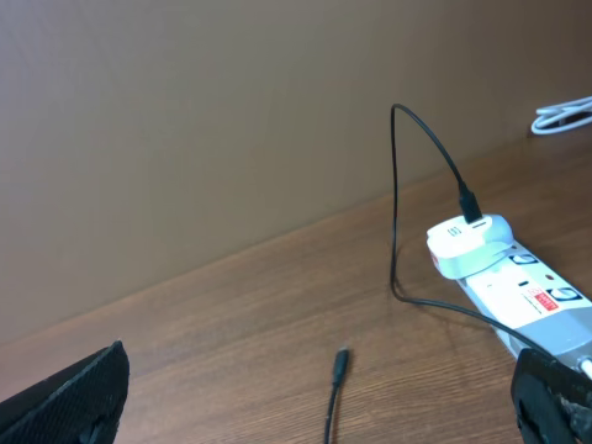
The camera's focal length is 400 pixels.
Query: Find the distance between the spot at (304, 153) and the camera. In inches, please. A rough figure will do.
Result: The spot at (304, 153) appears at a camera distance of 24 in.
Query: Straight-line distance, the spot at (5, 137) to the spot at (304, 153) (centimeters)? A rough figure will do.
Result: The estimated distance from the spot at (304, 153) to the spot at (5, 137) is 43 cm.
